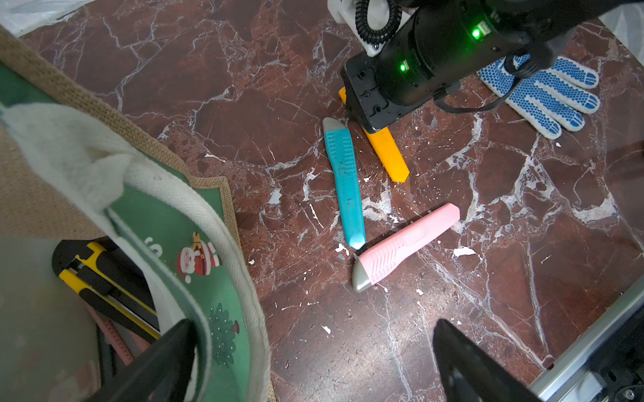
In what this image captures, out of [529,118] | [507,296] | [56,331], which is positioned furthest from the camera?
[529,118]

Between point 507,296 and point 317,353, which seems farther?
point 507,296

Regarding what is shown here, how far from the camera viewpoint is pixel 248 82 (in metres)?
0.317

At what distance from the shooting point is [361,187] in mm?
302

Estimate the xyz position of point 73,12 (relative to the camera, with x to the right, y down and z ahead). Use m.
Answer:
(-0.347, -0.247, 0.317)

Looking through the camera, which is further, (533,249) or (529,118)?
(529,118)

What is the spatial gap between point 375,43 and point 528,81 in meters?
0.288

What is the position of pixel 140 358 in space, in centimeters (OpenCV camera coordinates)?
(-5.7, 4.6, 7.2)

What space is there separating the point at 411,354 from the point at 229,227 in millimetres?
252

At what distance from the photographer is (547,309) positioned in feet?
0.953

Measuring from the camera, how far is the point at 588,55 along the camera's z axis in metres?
0.361

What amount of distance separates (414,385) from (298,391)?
0.131 m

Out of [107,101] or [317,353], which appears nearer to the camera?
[317,353]

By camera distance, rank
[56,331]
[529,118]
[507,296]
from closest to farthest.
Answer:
[56,331] < [507,296] < [529,118]

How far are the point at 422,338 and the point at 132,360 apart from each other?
313 millimetres

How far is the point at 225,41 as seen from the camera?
325 mm

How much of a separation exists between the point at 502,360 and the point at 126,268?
42.3cm

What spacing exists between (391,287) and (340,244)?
3.01 inches

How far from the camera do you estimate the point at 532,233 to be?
1.005ft

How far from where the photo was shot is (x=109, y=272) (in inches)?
8.68

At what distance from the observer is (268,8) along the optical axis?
1.113 ft

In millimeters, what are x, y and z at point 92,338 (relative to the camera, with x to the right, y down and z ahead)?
(-232, 130, 232)

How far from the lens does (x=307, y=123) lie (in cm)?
31.2
